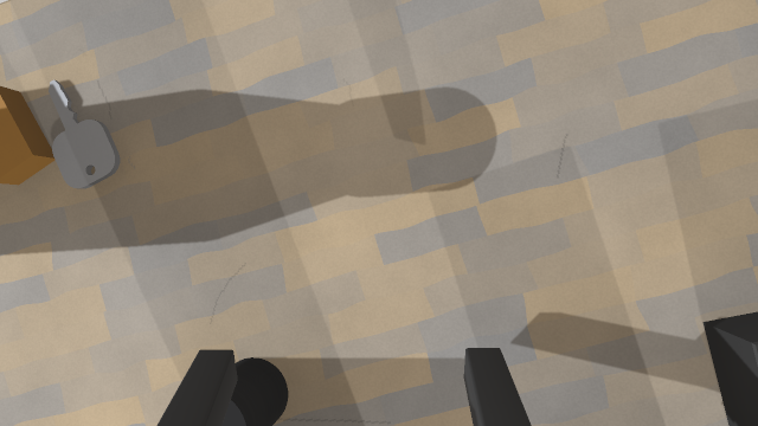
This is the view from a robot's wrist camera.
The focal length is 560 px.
Give the lateral move that would center the gripper on the key.
A: 0.11m left
B: 0.11m right
Answer: A
Is the block at (20, 140) right of the gripper or left of it?
A: left
B: right
Answer: A
I need to point straight at pixel (442, 71). How much left/right, how much up/down?
A: 0.03m left; 0.07m down
B: 0.03m left; 0.07m up
C: 0.03m right; 0.07m up
D: 0.03m right; 0.07m down
Answer: C
what in-plane offset gets the end effector aligned with the cylinder in the wrist cam view
A: 0.03m right; 0.02m down
B: 0.03m left; 0.02m up
C: 0.03m right; 0.02m up
D: 0.03m left; 0.02m down
Answer: D
How do I reposition the tool tip sideways and up or down so it's aimed at pixel (53, 66)?
A: 0.12m left; 0.07m up
B: 0.12m right; 0.07m up
C: 0.12m left; 0.07m down
D: 0.12m right; 0.07m down
Answer: A
